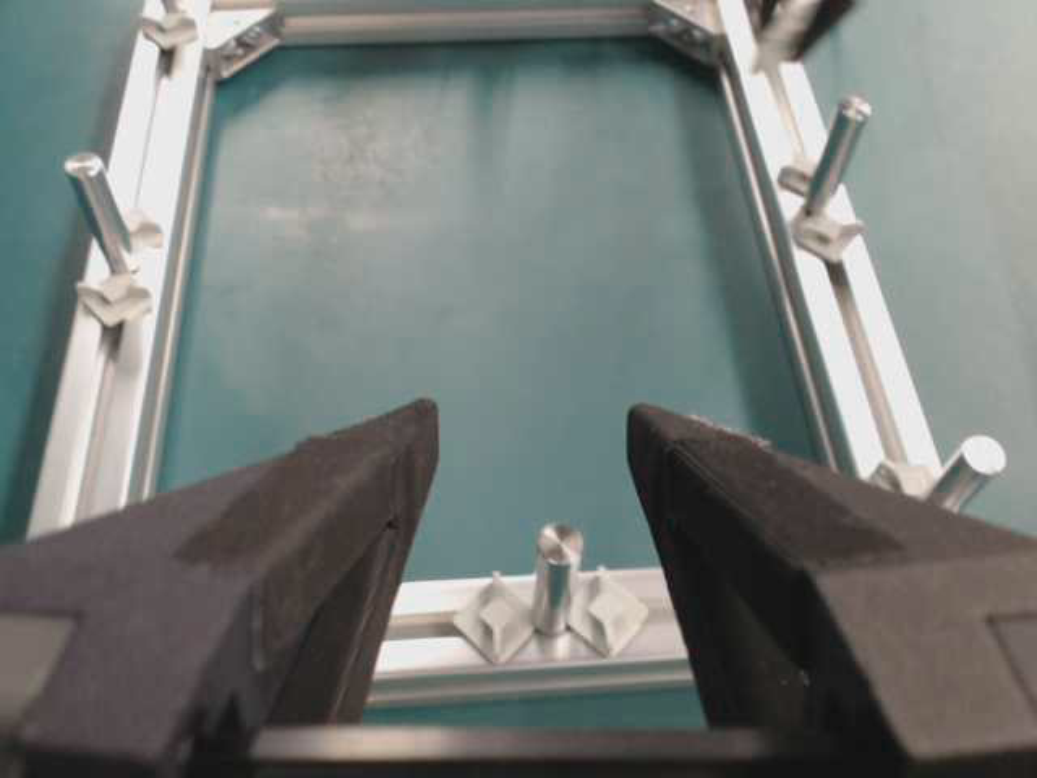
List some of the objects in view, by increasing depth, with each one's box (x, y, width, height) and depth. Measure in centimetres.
1. silver metal rod: [533, 524, 50, 111]; 27.4 cm
2. silver metal rod: [928, 436, 78, 75]; 29.2 cm
3. silver metal rod: [65, 152, 68, 122]; 35.1 cm
4. silver aluminum frame: [29, 0, 912, 705]; 36.9 cm
5. silver metal rod: [805, 96, 67, 118]; 37.6 cm
6. metal corner bracket: [206, 8, 76, 73]; 49.4 cm

